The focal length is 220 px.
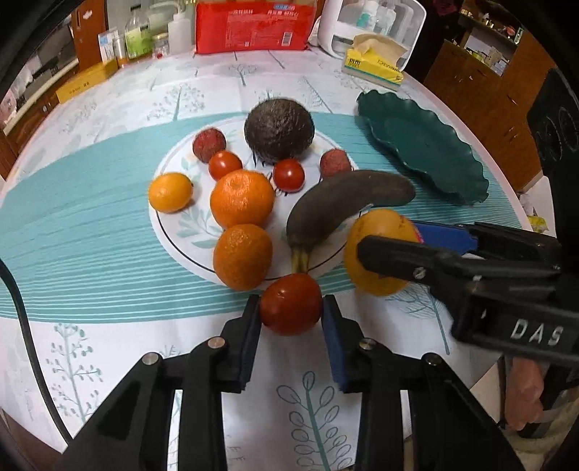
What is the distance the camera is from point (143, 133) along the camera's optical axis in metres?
0.203

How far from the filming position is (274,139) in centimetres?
16.3

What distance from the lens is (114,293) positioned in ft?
0.417

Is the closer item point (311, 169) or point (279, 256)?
point (279, 256)

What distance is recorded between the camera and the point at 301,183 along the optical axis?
0.177 metres

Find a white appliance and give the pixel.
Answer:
(370, 22)

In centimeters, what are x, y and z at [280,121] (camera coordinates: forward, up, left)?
(15.9, 9.9, 0.6)

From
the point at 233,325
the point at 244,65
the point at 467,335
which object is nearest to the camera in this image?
the point at 467,335

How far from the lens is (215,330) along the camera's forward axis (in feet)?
0.432

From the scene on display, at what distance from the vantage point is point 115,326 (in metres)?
0.117

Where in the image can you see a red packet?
(254, 25)

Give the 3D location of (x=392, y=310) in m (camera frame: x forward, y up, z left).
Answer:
(0.155, -0.050, -0.081)

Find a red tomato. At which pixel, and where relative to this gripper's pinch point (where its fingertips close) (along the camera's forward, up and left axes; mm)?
(290, 303), offset (-26, 7, -1)

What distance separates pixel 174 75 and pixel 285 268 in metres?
0.415

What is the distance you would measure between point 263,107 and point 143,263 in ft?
0.512

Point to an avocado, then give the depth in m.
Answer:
[278,130], 0.160 m

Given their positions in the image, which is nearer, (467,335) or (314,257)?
(467,335)

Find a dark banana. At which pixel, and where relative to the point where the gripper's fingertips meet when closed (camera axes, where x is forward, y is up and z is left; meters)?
[343,202], offset (0.025, 0.066, -0.041)

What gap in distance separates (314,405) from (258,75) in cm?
44.0

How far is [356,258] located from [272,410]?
10.8cm

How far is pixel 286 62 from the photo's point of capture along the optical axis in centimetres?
35.0

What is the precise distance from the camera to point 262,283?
149 mm

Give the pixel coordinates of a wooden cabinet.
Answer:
[481, 79]
